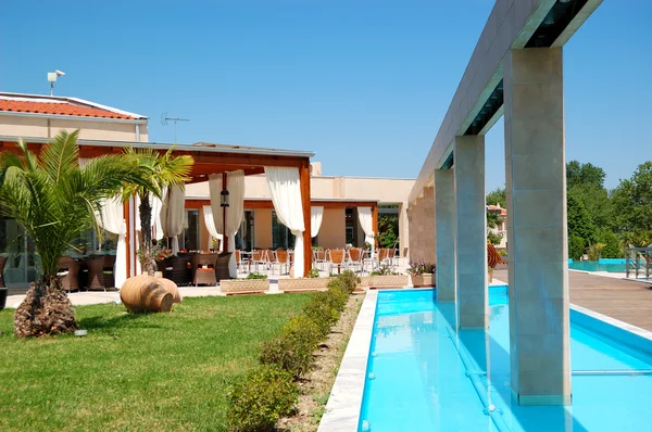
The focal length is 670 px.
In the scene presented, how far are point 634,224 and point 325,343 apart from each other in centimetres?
3819

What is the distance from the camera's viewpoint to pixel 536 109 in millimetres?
5379

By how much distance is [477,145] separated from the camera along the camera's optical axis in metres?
9.53

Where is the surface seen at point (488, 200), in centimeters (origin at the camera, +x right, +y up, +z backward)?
(1869, 181, -7675)

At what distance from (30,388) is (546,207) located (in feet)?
15.2

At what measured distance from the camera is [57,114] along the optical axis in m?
19.9

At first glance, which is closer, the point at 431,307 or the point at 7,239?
the point at 431,307

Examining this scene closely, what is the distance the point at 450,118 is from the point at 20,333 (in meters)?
6.63

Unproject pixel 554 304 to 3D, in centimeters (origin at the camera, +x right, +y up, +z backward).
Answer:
(186, -72, -543)

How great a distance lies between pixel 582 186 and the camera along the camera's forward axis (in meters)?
74.6

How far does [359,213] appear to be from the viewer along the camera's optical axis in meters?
29.0

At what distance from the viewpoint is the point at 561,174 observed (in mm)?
5359

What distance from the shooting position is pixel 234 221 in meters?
18.3

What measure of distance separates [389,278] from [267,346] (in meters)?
9.69

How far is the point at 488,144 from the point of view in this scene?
10961mm

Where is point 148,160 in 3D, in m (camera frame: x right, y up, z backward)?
(-3.52, 1.11, -13.22)

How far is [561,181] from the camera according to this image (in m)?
5.35

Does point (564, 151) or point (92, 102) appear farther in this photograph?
point (92, 102)

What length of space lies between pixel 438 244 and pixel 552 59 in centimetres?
762

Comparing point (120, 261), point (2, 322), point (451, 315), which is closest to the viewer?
point (2, 322)

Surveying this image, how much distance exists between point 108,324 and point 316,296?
307 centimetres

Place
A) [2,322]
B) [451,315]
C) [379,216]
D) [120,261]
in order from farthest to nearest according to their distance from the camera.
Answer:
[379,216] > [120,261] > [451,315] > [2,322]

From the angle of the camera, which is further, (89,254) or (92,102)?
(92,102)
